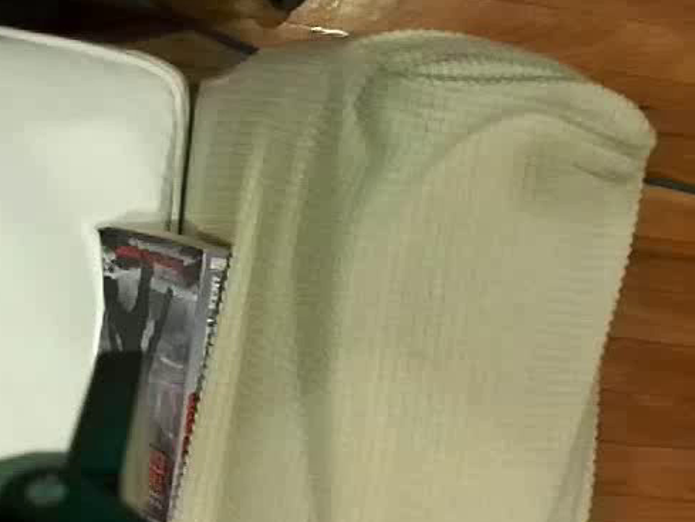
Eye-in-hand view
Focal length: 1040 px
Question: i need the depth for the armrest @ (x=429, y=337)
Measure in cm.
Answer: 59 centimeters

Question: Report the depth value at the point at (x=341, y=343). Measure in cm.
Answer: 58 centimeters

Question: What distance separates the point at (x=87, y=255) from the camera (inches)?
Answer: 27 inches

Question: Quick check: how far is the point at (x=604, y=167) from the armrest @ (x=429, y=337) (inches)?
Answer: 5 inches

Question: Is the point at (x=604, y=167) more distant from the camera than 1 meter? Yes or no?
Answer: No

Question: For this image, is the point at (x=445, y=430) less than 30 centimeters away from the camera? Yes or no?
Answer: No

